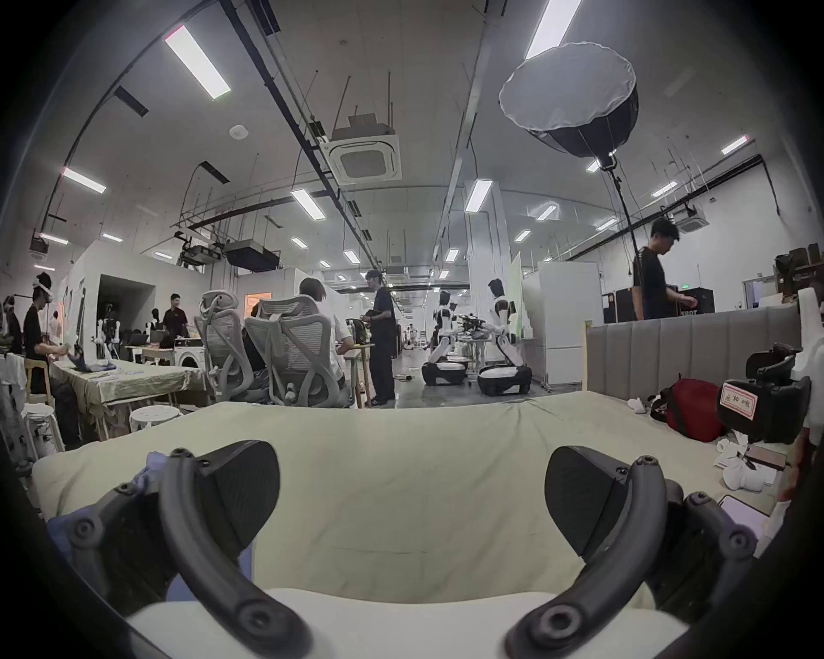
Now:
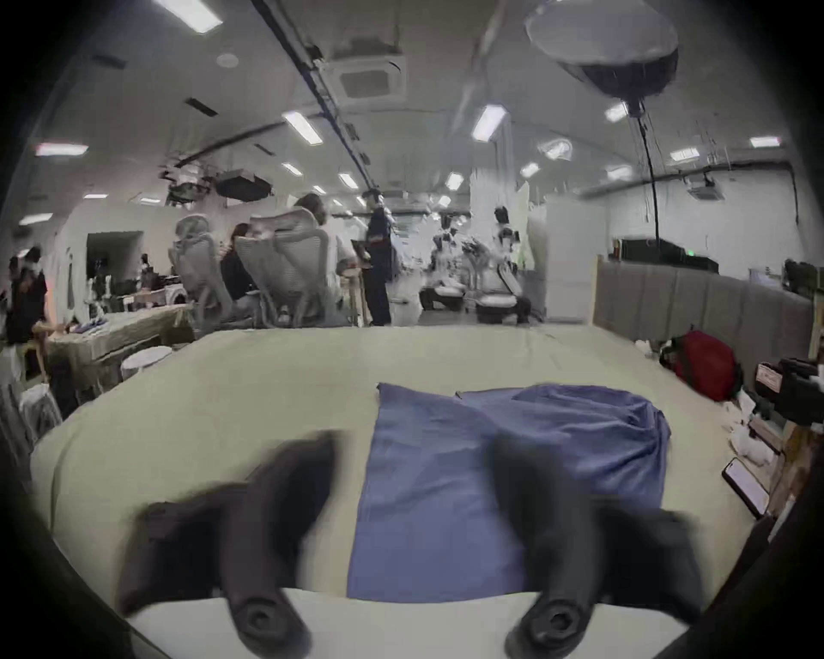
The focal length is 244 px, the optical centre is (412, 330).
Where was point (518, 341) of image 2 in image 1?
[509, 420]
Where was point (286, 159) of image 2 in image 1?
[292, 232]
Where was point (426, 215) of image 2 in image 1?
[427, 289]
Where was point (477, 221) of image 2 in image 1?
[476, 292]
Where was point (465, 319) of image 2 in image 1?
[468, 393]
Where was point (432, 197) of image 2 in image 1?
[432, 271]
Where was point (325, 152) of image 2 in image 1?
[329, 228]
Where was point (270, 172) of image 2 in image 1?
[277, 244]
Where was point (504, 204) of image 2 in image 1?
[499, 274]
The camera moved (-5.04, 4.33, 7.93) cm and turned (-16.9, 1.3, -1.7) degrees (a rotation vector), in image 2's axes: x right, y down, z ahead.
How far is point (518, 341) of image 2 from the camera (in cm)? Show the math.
Same point in image 1: (509, 420)
Lens distortion: too large to triangulate
Depth ≈ 83.6 cm
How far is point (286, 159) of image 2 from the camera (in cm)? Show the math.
Same point in image 1: (292, 232)
Lens distortion: too large to triangulate
Depth ≈ 559.6 cm
